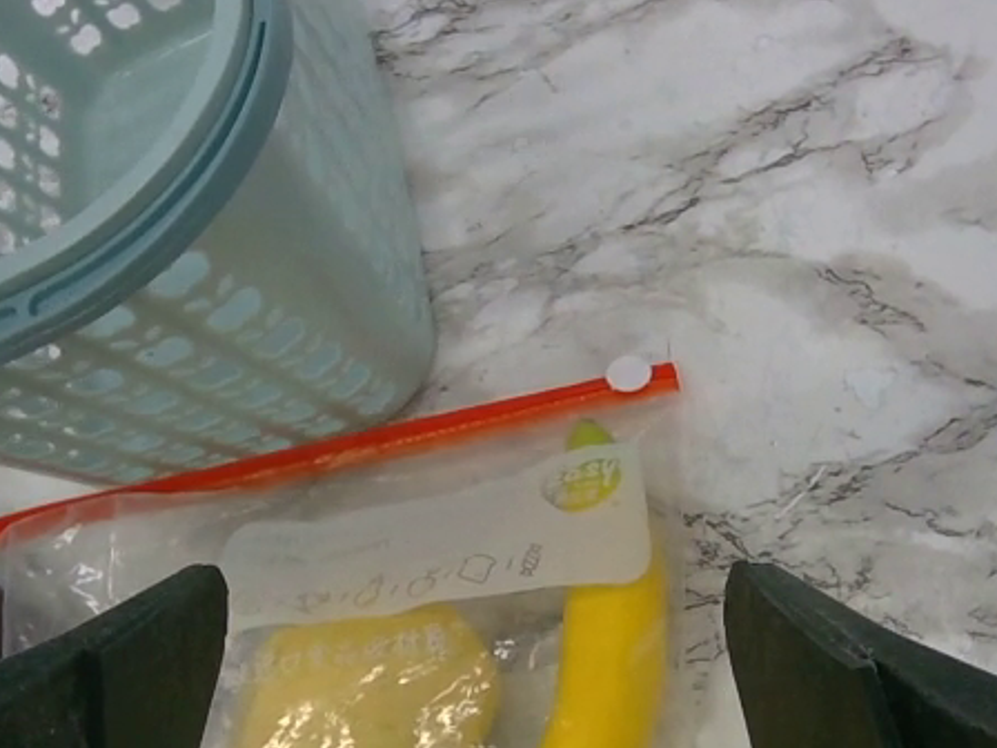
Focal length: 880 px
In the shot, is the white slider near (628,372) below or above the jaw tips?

Above.

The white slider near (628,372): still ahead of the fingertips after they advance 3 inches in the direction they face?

Yes.

